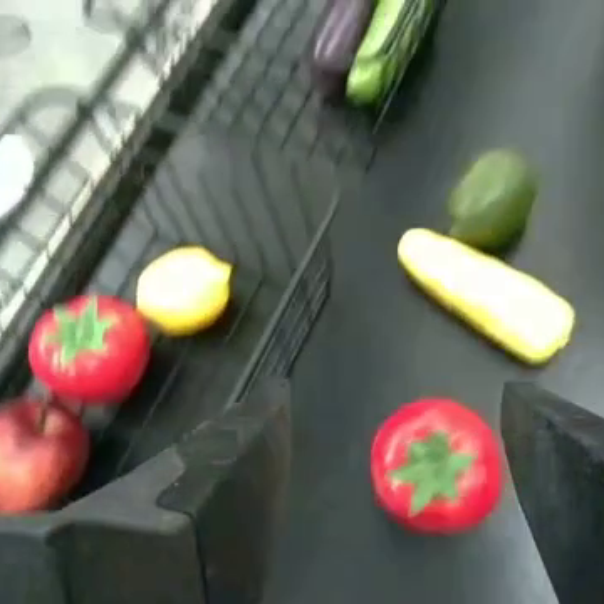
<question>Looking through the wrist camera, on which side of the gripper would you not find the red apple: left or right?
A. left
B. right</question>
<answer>B</answer>
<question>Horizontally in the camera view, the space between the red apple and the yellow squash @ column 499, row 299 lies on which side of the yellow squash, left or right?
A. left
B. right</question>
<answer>A</answer>
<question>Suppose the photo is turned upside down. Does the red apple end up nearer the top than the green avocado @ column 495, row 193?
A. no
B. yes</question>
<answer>B</answer>
